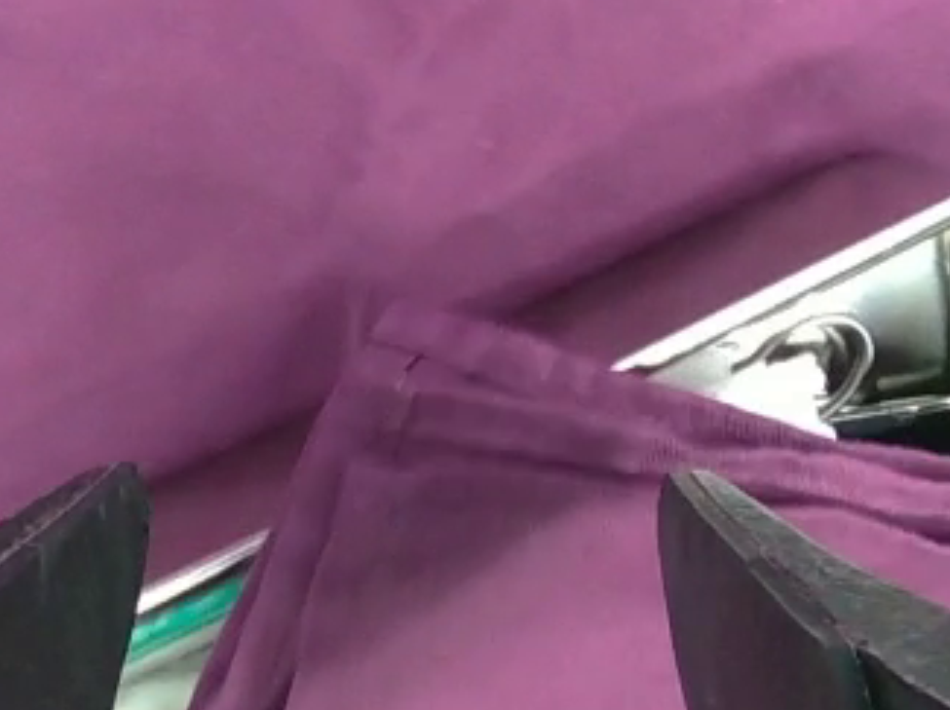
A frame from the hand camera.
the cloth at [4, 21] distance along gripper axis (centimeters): 7.0
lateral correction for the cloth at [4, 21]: left
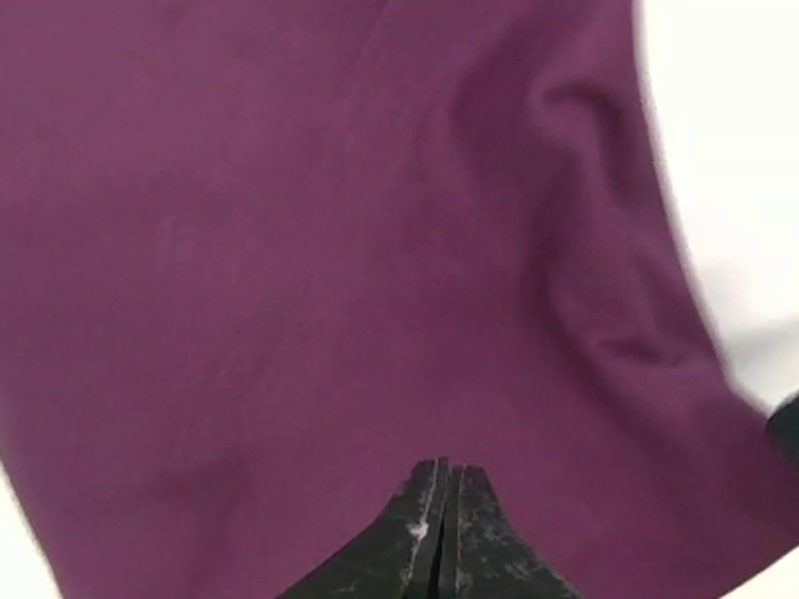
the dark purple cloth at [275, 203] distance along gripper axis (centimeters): 10.0
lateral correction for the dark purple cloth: left
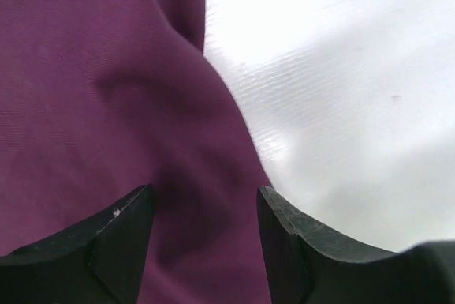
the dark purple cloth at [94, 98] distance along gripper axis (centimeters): 3.7
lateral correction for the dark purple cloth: left
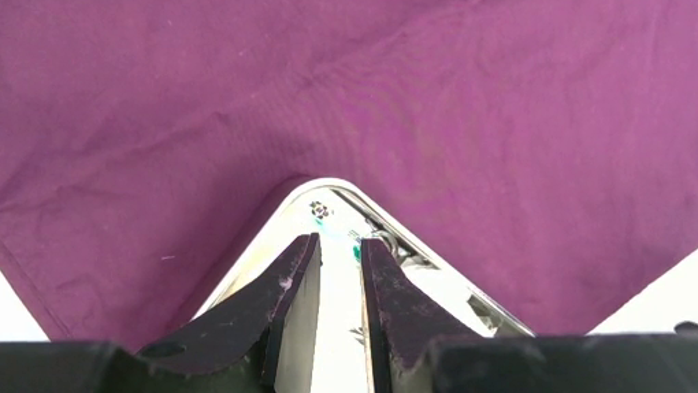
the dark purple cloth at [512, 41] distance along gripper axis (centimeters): 22.6
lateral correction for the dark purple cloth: right
